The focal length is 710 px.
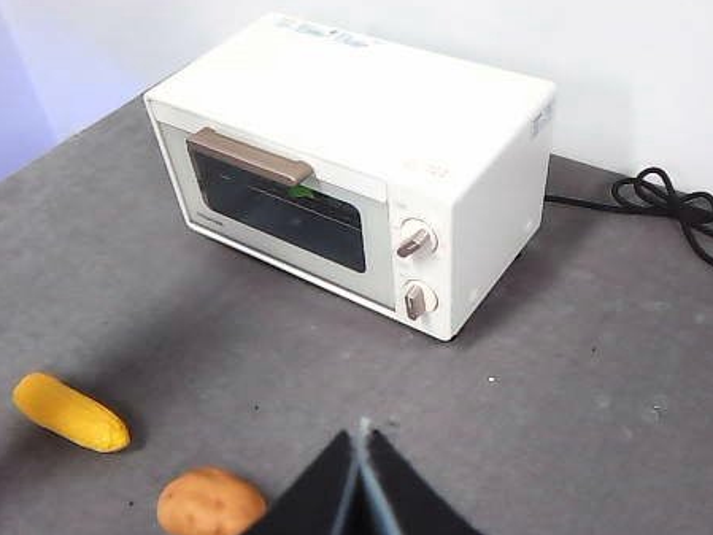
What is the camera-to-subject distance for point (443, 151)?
2.064 feet

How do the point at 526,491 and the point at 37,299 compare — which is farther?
the point at 37,299

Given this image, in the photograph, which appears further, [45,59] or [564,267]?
[45,59]

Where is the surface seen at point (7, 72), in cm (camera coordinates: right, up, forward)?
(-73.8, 41.2, 155.4)

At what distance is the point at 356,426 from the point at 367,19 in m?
0.565

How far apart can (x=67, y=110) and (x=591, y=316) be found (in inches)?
49.53

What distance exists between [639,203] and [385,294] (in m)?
0.361

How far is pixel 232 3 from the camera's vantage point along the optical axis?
1.086 metres

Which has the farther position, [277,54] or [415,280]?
[277,54]

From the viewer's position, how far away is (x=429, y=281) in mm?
658

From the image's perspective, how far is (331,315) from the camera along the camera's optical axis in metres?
0.768

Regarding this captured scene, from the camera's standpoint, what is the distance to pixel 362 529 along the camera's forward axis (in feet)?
0.369

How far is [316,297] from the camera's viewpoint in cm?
79.0

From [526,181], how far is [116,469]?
1.565 ft

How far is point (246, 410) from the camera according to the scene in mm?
686

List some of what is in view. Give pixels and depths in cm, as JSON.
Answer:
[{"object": "oven", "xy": [366, 107], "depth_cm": 68.7}, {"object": "yellow vegetable", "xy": [70, 410], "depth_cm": 65.9}, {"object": "potato", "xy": [210, 508], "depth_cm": 55.7}]

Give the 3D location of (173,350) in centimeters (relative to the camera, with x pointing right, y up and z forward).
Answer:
(-19.1, -8.7, 74.7)

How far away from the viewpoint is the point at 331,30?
797 millimetres
